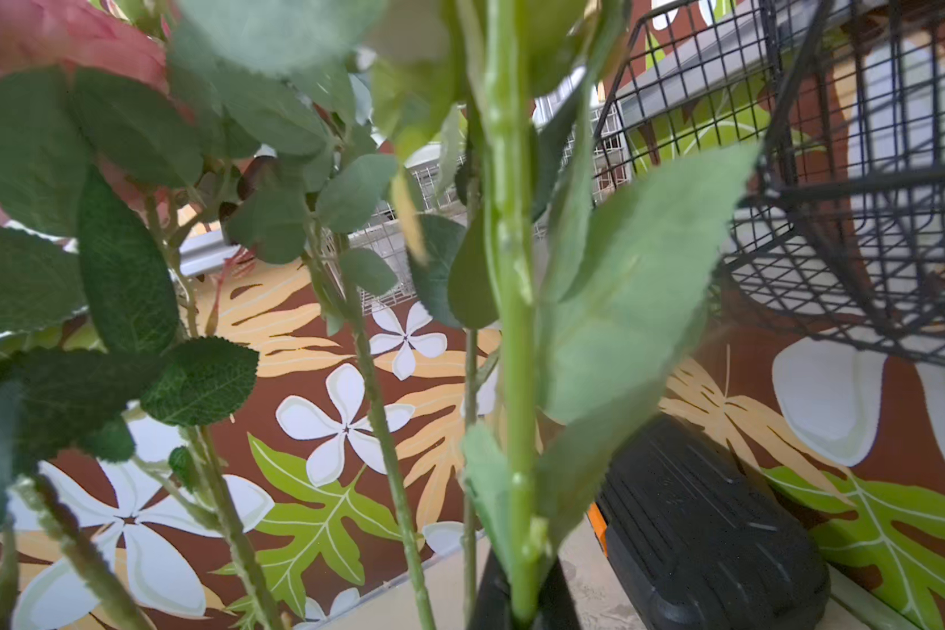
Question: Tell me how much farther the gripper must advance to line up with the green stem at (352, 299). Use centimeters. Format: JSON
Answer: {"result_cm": 9.2}

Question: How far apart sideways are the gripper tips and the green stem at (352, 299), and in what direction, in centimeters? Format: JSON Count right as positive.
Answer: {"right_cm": -7.3}

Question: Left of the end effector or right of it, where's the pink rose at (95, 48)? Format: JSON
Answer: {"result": "left"}

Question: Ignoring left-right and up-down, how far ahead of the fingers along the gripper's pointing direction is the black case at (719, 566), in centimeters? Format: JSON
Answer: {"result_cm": 12.4}

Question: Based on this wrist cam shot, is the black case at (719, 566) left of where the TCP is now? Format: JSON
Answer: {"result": false}

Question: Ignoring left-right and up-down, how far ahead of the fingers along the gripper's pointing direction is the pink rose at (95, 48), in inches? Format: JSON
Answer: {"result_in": 3.7}

